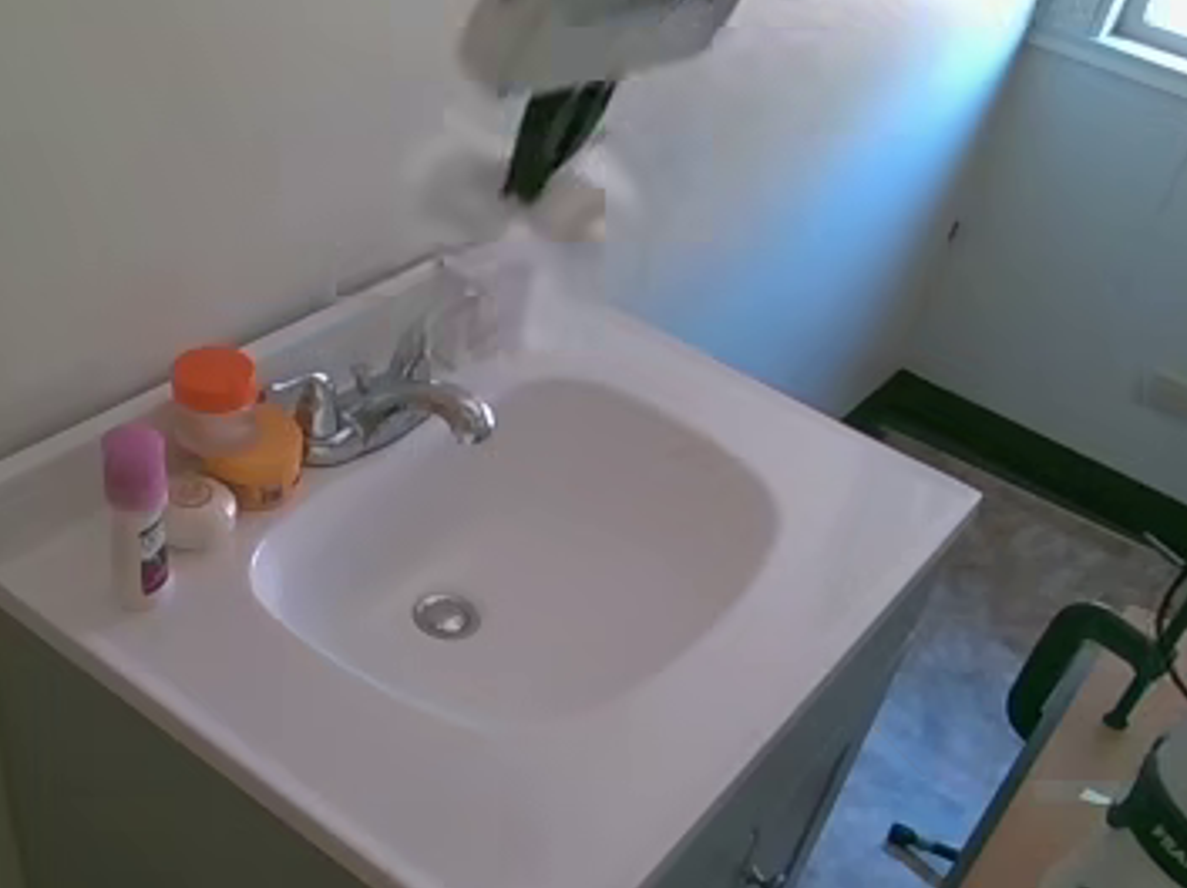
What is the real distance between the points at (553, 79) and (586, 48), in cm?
2.5
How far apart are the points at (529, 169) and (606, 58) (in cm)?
7.8
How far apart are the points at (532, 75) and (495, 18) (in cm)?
3.9
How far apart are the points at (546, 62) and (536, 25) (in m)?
0.032
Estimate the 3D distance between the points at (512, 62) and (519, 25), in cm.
1.9
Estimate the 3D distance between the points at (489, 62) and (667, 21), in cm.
14.2
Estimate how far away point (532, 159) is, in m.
0.753
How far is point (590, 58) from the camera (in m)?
0.694
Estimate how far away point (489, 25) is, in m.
0.637
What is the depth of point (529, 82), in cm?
66.8
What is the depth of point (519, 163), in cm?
76.2
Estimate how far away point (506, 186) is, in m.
0.780
